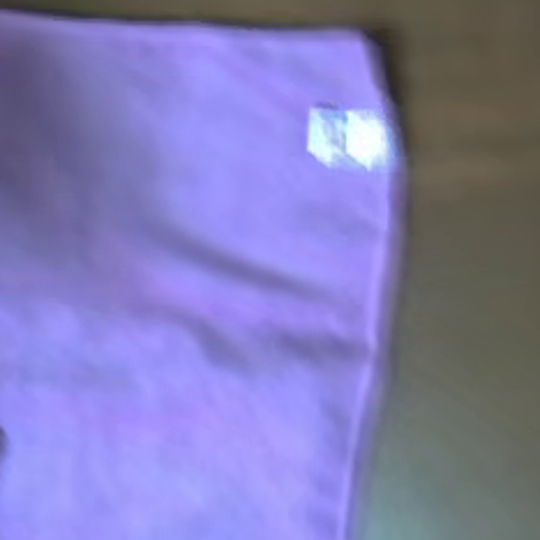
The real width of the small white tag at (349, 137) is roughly 0.027 m.
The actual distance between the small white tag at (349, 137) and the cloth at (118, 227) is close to 0.124 m.
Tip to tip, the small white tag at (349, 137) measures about 0.039 m.
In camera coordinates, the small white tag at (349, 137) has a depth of 0.352 m.
